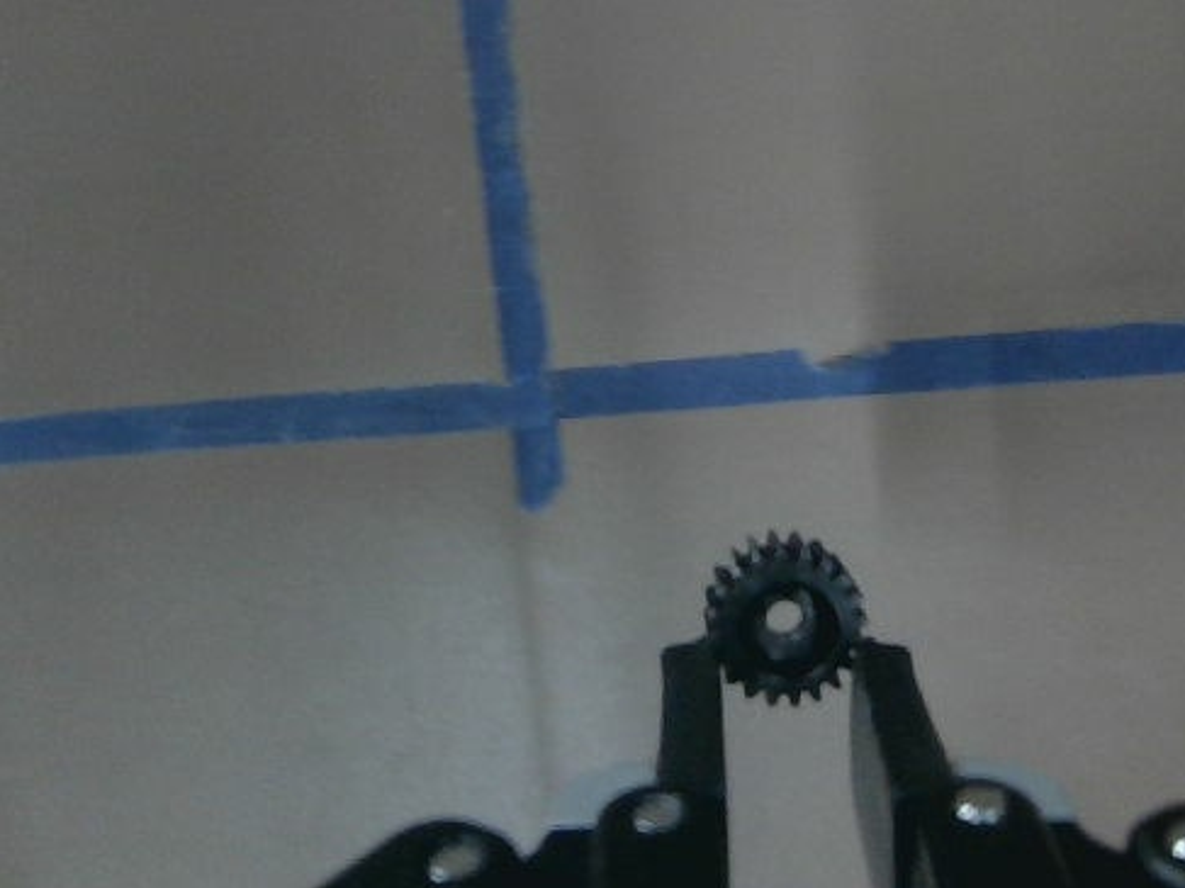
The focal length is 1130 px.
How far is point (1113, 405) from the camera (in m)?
0.211
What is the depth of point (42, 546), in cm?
24.3
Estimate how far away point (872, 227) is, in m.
0.215
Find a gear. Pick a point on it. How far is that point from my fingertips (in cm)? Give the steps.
Where the fingertips would meet: at (784, 716), depth ≈ 16.0 cm
Gear: at (784, 611), depth ≈ 17.7 cm
Ahead = object depth - fingertip depth = 17.7 - 16.0 = 1.7 cm
Right of the fingertips ≈ 0.1 cm
Down from the fingertips ≈ -1.0 cm
Straight-line distance = √(ahead² + right² + down²) = √(1.7² + 0.1² + (-1.0)²) = 2.0 cm
